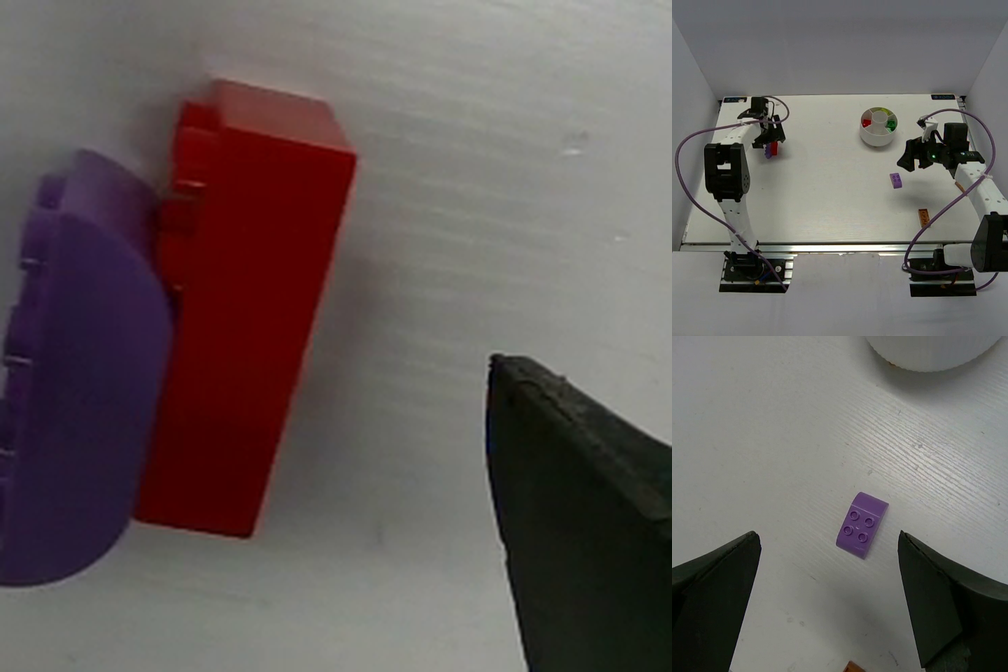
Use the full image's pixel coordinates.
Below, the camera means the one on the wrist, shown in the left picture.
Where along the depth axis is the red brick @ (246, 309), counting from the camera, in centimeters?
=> Estimated at 15.0 centimeters.
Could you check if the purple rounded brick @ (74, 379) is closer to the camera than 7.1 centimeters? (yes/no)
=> No.
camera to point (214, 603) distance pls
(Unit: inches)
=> Depth: 8.3 inches.
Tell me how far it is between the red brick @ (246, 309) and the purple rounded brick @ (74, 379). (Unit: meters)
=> ~0.027 meters
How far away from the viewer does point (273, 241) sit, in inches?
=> Around 5.7 inches.
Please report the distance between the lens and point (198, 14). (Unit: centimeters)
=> Around 16.1 centimeters.
